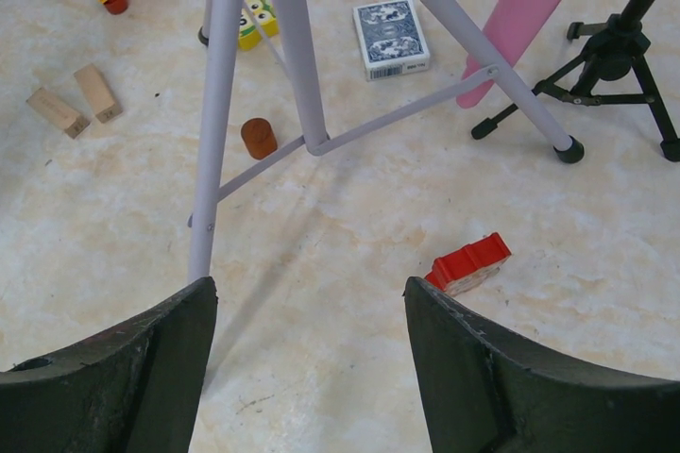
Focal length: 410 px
- When a scanner sweeps this picture from top to bottom, does it reach the small red toy located at x=469, y=264 later than the pink microphone located at x=505, y=38?
- Yes.
- For someone behind the camera facing the same way, is the small red toy located at x=469, y=264 on their right-hand side?
- Yes.
- If this photo were printed on clear film and viewed from the front, would the small black tripod located at x=611, y=56 be on the right or left of the small red toy located at x=469, y=264?
- Right.
- If a cloth were dragged sideways across the view toward the right, which would be the final one it met, the small black tripod located at x=611, y=56 or the pink microphone located at x=505, y=38?
- The small black tripod.
- After a quarter turn clockwise of the image, which of the small black tripod located at x=611, y=56 or the small red toy located at x=469, y=264 lies closer to the left edge?
- The small red toy.
